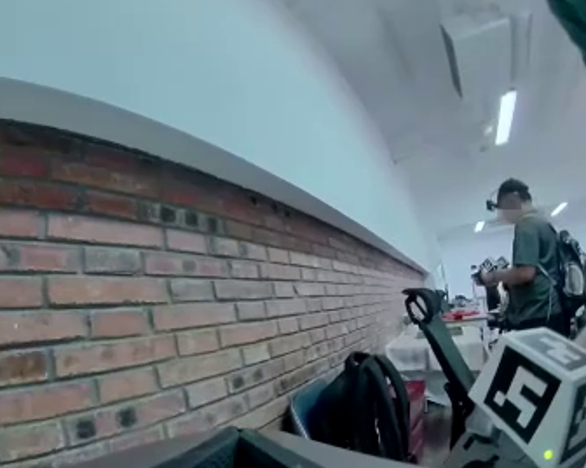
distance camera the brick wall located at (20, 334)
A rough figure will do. around 24 centimetres
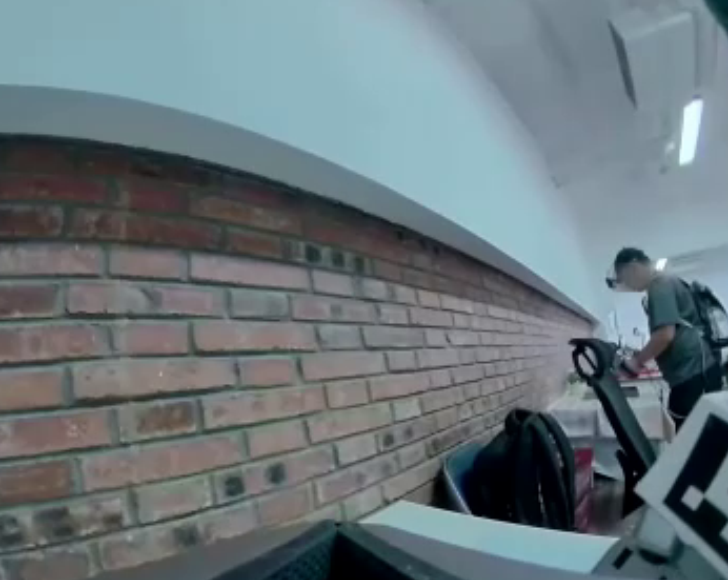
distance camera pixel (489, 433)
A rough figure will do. around 102 centimetres
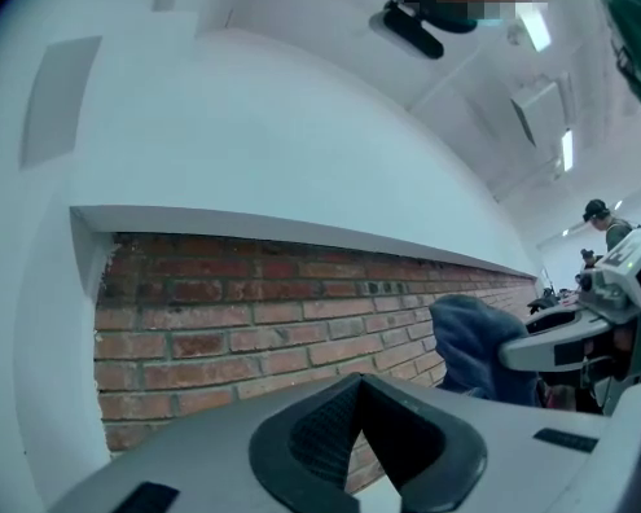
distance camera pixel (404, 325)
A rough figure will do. around 61 centimetres
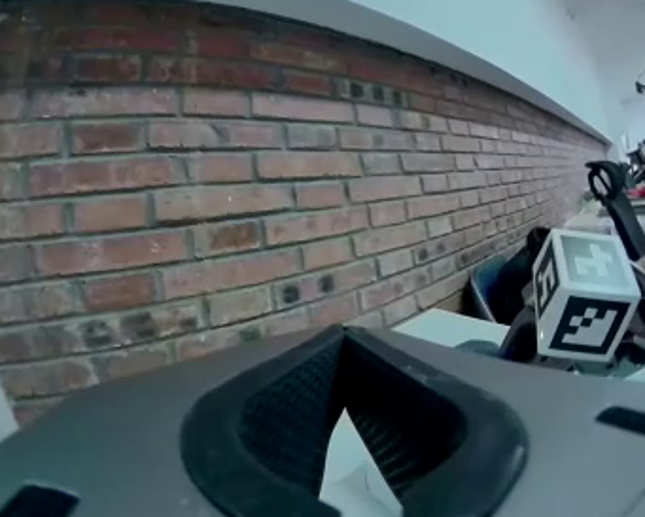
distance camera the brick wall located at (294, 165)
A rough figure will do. around 52 centimetres
